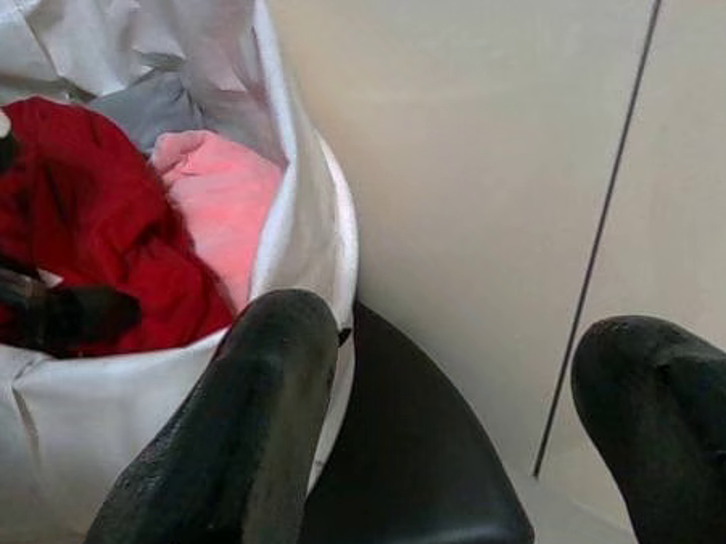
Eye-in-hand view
In this image, the depth of pixel 495,473 is roughly four hundred fifty-four millimetres.
The range from the camera to pixel 649,73 is two hundred ninety-eight millimetres.
Of pixel 631,280 and pixel 641,387, nearest the camera position is pixel 641,387.
The camera sees pixel 314,409 at a depth of ninety-one millimetres.
Pixel 298,433 and pixel 512,42 sit about two hundred ninety-nine millimetres from each other.
Pixel 631,280 and pixel 641,387 sit about three hundred thirty-six millimetres from each other.
